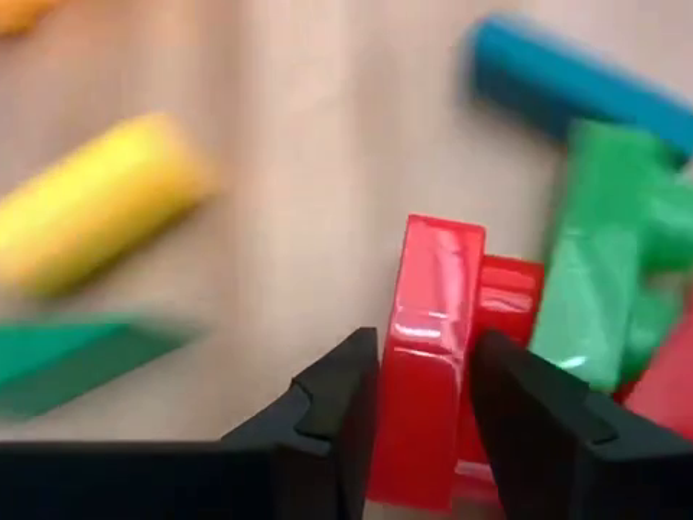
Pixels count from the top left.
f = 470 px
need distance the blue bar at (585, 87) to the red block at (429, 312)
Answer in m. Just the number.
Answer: 0.071
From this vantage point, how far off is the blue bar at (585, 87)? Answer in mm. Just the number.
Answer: 113
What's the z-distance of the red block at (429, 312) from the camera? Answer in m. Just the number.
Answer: 0.095
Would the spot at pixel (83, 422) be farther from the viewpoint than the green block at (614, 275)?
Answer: Yes
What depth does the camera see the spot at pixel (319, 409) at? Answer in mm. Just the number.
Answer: 66
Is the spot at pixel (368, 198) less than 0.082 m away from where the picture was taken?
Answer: No
